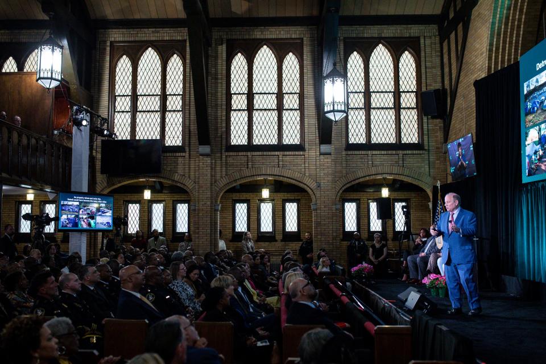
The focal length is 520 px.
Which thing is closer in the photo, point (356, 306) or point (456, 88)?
point (356, 306)

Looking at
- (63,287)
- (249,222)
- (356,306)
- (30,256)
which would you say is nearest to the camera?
(63,287)

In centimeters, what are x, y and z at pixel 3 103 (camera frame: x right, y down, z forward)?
(-742, -215, 1427)

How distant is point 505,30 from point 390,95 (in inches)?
186

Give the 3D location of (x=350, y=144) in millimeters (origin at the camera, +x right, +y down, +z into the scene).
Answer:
(2378, -1158, 15891)

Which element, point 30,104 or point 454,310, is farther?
point 30,104

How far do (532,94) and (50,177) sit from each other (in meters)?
11.3

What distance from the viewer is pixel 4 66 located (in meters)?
16.2

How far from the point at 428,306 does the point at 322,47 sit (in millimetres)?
10164

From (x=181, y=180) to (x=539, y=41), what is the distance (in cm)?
1021

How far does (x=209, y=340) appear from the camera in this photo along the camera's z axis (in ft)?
15.1

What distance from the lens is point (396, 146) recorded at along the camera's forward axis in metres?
15.8

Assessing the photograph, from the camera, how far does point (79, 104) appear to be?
1459 centimetres

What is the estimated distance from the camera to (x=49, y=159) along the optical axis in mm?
13398

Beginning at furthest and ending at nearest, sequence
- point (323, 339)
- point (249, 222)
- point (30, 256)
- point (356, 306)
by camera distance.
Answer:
point (249, 222) > point (30, 256) > point (356, 306) > point (323, 339)

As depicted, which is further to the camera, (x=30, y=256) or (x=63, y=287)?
(x=30, y=256)

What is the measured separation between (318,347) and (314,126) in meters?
13.4

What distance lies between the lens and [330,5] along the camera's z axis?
46.1ft

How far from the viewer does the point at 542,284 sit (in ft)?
31.2

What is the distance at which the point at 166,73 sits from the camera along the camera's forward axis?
16281mm

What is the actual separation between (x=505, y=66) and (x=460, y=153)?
93.7 inches

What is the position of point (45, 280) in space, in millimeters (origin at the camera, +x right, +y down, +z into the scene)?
(-2210, 958, 5035)

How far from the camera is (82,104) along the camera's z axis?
49.8 ft
